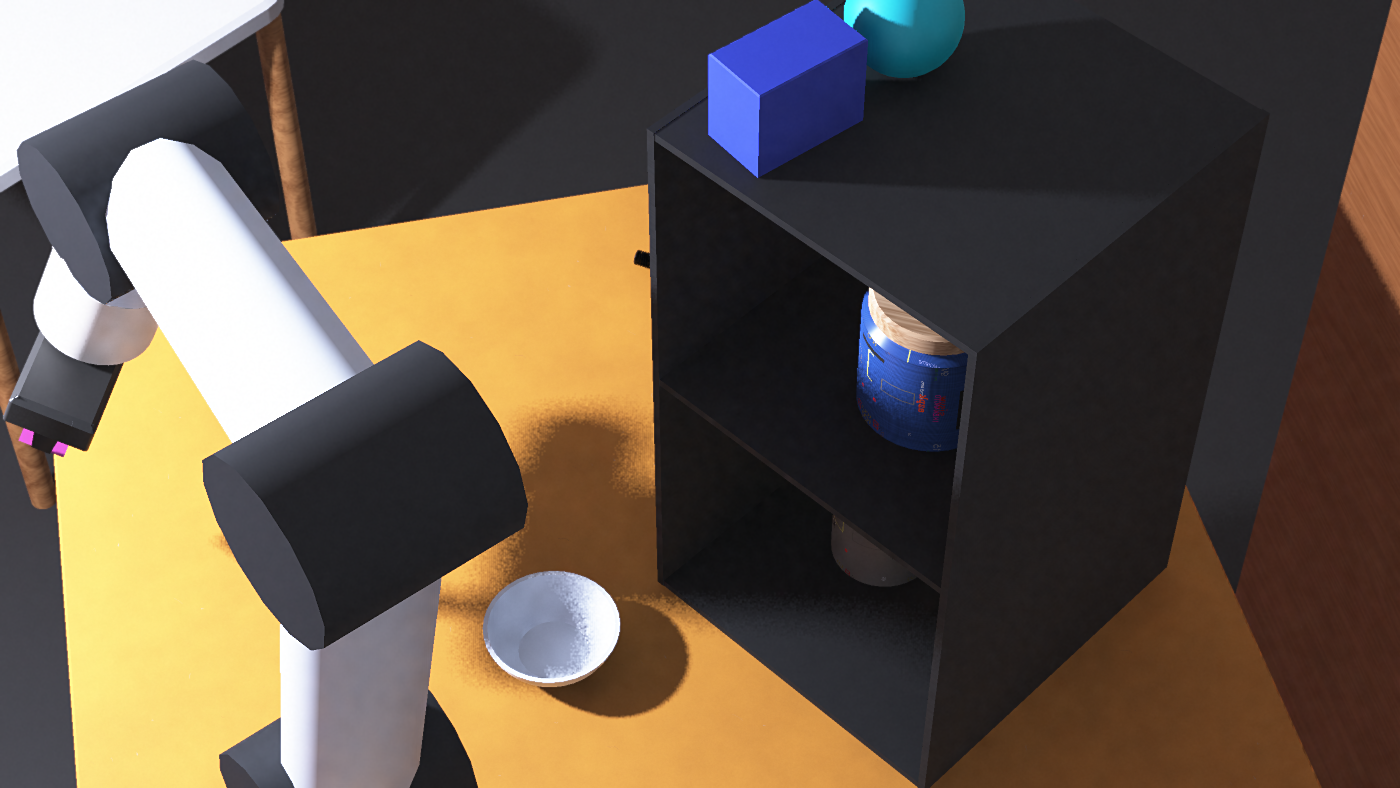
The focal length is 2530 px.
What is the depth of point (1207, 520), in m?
2.648
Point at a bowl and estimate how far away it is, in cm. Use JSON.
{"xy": [551, 628], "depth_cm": 166.2}
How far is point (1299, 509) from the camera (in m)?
2.364
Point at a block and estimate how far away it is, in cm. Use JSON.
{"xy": [787, 87], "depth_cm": 132.2}
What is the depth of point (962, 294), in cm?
130.0
